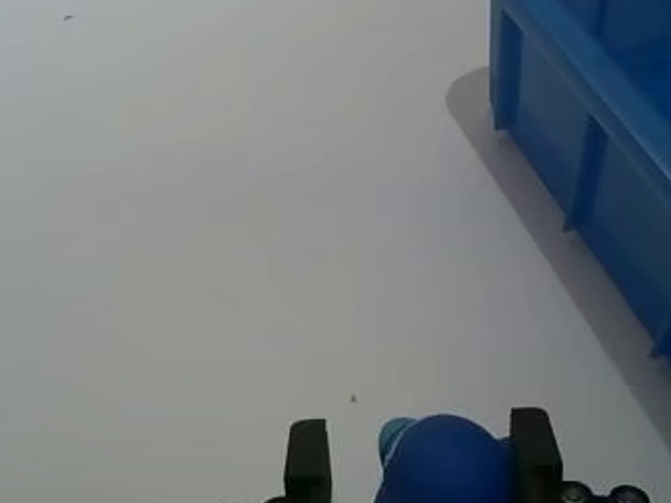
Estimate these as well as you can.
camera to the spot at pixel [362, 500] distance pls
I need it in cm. I'd say 20.1 cm.
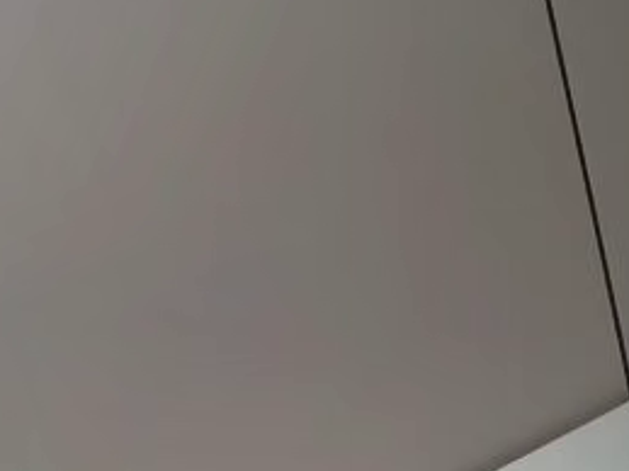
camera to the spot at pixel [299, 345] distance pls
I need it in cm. I'd say 58.1 cm.
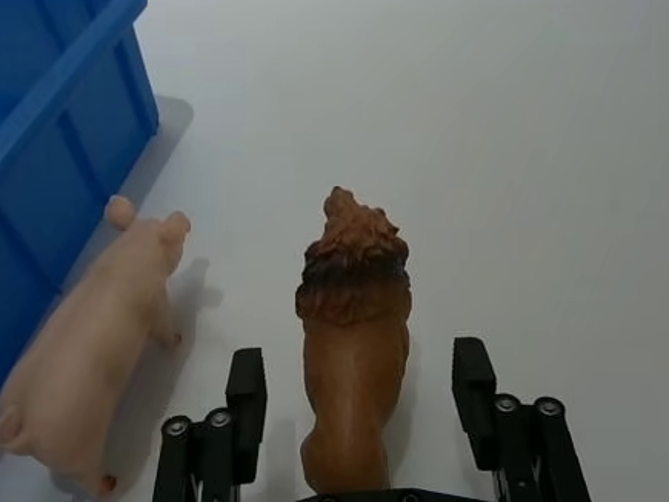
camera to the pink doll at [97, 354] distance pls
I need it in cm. I'd say 17.5 cm.
